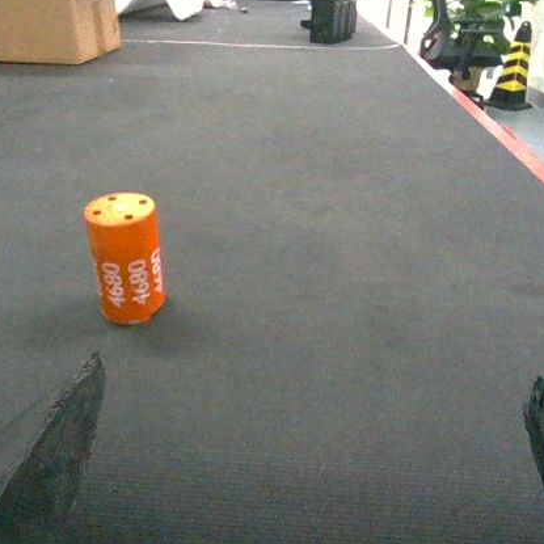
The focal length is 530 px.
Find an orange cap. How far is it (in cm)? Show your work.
Position in the image: (123, 260)
Opposite edges: (118, 193), (131, 324)
Size in the image = √((131 - 118)² + (324 - 193)²) = 132 px
Actual size ≈ 9.0 cm
Depth = focal length × actual size / size in the image = 530 × 9.0 / 132 = 36.1 cm
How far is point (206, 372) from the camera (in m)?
0.33
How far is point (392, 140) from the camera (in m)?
0.75
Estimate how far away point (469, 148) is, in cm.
72.5
